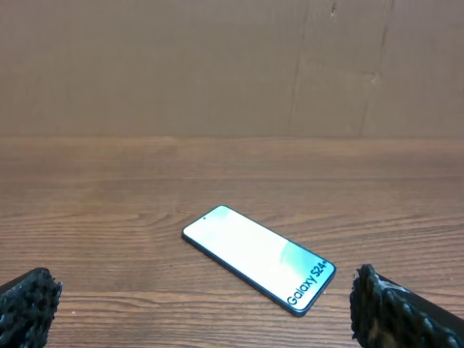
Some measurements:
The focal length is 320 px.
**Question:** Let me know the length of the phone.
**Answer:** around 15.6 centimeters

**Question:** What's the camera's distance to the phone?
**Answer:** around 31.2 centimeters

